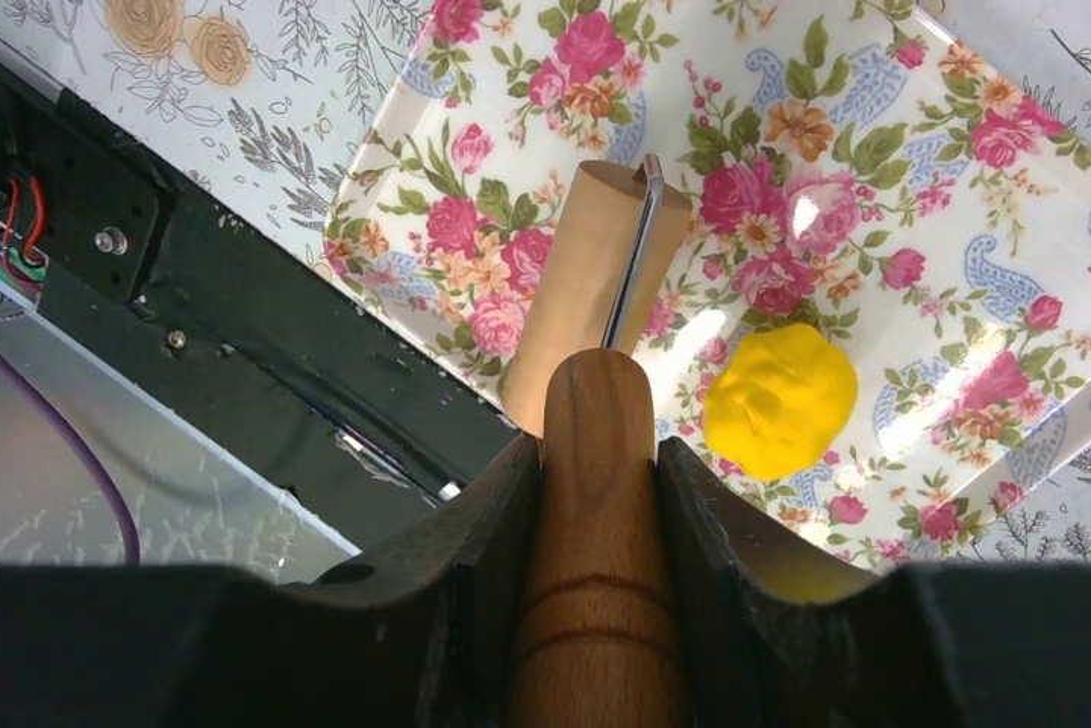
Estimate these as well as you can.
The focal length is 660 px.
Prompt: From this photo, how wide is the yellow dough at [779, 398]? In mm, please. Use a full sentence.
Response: From the image, the width of the yellow dough at [779, 398] is estimated at 46 mm.

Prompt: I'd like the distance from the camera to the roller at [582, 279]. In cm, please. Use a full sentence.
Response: From the viewpoint of this photo, the roller at [582, 279] is 20.7 cm away.

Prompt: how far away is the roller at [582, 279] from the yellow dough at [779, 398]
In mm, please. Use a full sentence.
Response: The yellow dough at [779, 398] and the roller at [582, 279] sit about 80 mm from each other.

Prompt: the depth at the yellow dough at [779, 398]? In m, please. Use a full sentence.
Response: The distance from the camera to the yellow dough at [779, 398] is 0.226 m.

